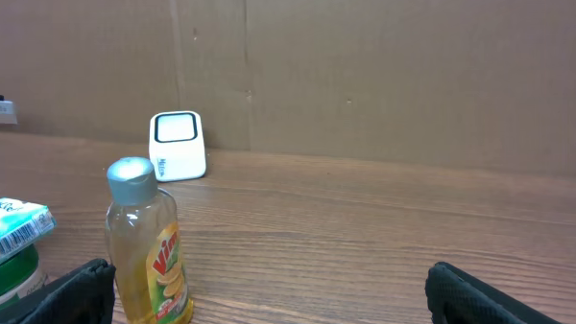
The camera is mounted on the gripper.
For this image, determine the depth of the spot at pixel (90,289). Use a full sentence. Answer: From the lens, the spot at pixel (90,289) is about 8.0cm away.
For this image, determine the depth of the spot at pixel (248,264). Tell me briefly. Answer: The spot at pixel (248,264) sits 35.6cm from the camera.
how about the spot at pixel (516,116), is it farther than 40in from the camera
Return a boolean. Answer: False
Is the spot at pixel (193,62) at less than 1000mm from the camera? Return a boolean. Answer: True
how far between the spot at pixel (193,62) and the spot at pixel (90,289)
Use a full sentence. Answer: In the real scene, the spot at pixel (193,62) and the spot at pixel (90,289) are separated by 58.3cm, point to point.
